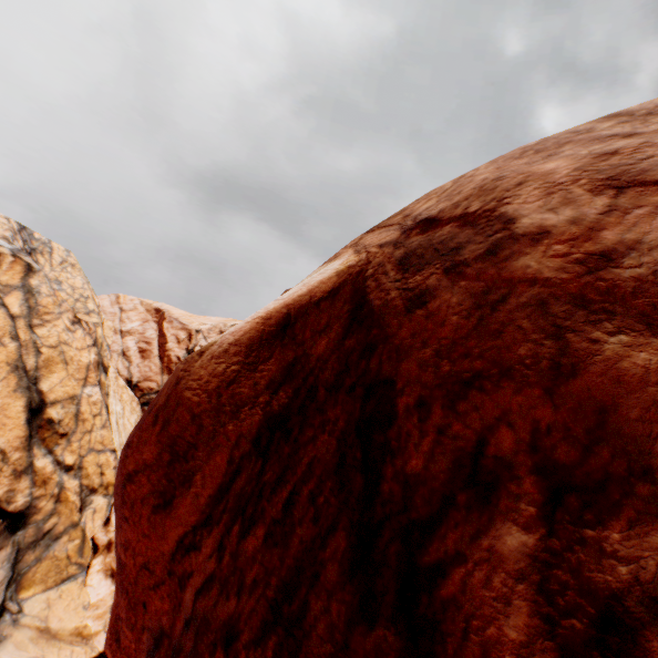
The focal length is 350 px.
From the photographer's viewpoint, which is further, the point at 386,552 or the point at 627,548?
the point at 386,552

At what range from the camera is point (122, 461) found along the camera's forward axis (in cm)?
327

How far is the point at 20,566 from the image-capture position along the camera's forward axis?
54.5ft

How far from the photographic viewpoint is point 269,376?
2969mm

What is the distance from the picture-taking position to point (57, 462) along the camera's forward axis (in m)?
18.4

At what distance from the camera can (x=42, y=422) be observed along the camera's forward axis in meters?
17.9

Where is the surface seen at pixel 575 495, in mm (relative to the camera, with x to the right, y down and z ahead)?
(1043, 708, 1506)

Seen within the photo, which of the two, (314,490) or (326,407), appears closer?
(314,490)

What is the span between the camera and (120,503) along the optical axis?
3.49 m

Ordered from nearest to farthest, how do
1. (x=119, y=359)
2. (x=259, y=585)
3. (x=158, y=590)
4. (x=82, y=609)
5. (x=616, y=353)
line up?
(x=616, y=353)
(x=259, y=585)
(x=158, y=590)
(x=82, y=609)
(x=119, y=359)

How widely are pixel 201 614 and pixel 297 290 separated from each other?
264 cm

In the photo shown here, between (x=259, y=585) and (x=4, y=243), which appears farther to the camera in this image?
(x=4, y=243)

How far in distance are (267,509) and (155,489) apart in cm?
124

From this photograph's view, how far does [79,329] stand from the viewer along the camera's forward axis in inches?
838

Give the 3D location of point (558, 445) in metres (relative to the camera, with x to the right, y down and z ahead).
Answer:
(1.02, 0.52, 1.58)

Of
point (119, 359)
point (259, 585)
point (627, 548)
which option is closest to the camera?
point (627, 548)

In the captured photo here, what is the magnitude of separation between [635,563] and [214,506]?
2.72 meters

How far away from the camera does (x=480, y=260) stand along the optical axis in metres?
2.09

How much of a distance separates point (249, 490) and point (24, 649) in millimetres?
21958

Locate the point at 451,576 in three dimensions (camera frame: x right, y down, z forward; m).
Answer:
(0.57, 1.15, 1.64)

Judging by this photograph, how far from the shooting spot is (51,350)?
1892 centimetres

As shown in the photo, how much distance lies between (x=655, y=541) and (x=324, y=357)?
1.97 m

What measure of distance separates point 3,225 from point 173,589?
25101mm
